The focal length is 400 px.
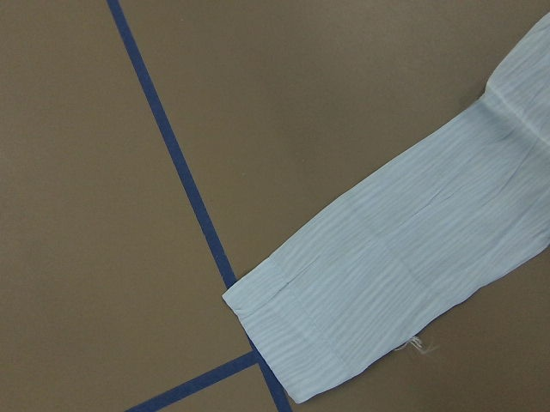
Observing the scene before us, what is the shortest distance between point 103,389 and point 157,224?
130mm

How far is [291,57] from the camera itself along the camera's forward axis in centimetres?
35.7

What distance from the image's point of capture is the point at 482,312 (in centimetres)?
32.0

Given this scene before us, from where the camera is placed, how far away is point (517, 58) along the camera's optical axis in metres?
0.36

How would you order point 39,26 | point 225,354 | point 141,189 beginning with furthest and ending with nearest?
point 39,26
point 141,189
point 225,354

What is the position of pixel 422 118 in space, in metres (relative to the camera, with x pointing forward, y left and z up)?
(0.349, -0.128, 0.078)

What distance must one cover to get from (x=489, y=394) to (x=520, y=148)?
20.4cm

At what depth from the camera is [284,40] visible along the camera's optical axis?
1.181ft

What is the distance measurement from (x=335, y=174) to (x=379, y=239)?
64 mm

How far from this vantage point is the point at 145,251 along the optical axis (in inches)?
12.60

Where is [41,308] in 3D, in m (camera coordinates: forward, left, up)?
(0.309, 0.181, -0.078)

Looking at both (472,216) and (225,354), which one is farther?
(472,216)

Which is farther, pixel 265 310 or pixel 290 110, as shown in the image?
pixel 290 110

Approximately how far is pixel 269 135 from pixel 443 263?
0.18 m

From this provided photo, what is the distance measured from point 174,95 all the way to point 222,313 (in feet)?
0.62

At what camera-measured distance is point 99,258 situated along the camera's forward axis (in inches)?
12.52

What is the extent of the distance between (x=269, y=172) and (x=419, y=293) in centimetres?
15.6

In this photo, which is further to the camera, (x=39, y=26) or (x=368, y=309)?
(x=39, y=26)

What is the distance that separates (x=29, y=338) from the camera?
30.5cm

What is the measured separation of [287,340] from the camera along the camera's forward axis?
1.011 ft

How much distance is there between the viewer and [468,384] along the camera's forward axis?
31.0 cm

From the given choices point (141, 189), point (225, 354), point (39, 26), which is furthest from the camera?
point (39, 26)

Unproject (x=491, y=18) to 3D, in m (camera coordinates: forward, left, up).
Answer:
(0.371, -0.202, 0.177)
